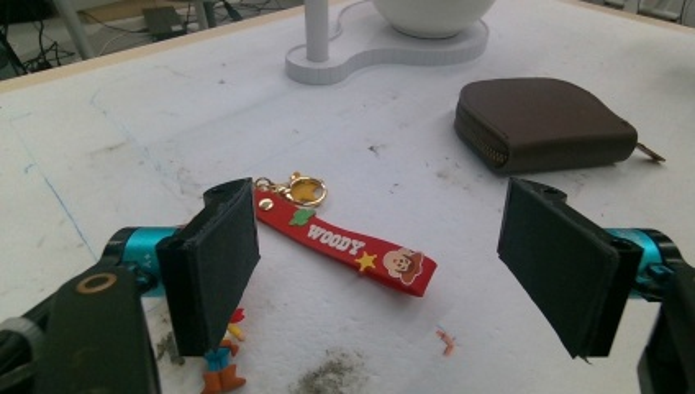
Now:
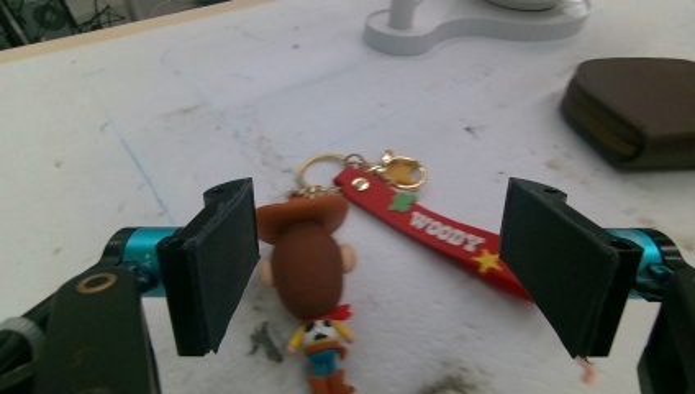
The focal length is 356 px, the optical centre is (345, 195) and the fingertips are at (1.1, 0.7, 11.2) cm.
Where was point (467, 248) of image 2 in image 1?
[351, 252]
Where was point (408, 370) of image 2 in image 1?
[296, 360]
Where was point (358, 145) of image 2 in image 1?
[270, 169]
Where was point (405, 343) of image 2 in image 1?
[295, 338]
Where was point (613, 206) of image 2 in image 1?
[490, 206]
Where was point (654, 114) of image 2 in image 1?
[518, 126]
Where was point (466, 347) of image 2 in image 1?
[348, 336]
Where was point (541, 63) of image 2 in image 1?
[444, 85]
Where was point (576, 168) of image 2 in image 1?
[462, 175]
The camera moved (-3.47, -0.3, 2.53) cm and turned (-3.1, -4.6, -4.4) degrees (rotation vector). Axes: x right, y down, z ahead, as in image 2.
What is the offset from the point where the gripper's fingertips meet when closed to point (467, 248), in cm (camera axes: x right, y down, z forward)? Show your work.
In image 1: (351, 252)
Lens distortion: small
Without the rotation = (351, 252) rotated by (3.1, 4.6, 4.4) degrees = (376, 234)
Parallax in x = 376 - 467 = -91 px
Pixels from centre = 376 - 345 = 31 px
Depth = (focal length * move right - pixels from centre * move ahead) / parallax = (356 * (-3.47) - 31 * 2.53) / (-91) = (-1235.32 - 78.43) / (-91) = -1313.75 / (-91) = 14.4 cm
Right of the camera = (x - centre x) * depth / focal length = (467 - 345) * 14.4 / 356 = 4.9 cm
Down from the camera = (y - centre y) * depth / focal length = (248 - 195) * 14.4 / 356 = 2.1 cm
Offset = (right, down, depth) - fingertips = (4.9, 2.1, 14.4) - (1.1, 0.7, 11.2) = (3.8, 1.4, 3.2) cm
Between the fingers? no
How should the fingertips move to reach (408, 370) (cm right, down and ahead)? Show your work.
In image 1: (296, 360)
Lens distortion: small
Without the rotation = (296, 360) rotated by (3.1, 4.6, 4.4) degrees = (314, 333)
Parallax in x = 314 - 408 = -94 px
Pixels from centre = 314 - 345 = -31 px
Depth = (focal length * move right - pixels from centre * move ahead) / parallax = (356 * (-3.47) - (-31) * 2.53) / (-94) = (-1235.32 - (-78.43)) / (-94) = -1156.89 / (-94) = 12.3 cm
Right of the camera = (x - centre x) * depth / focal length = (408 - 345) * 12.3 / 356 = 2.2 cm
Down from the camera = (y - centre y) * depth / focal length = (370 - 195) * 12.3 / 356 = 6.0 cm
Offset = (right, down, depth) - fingertips = (2.2, 6.0, 12.3) - (1.1, 0.7, 11.2) = (1.1, 5.3, 1.1) cm
Between the fingers? no
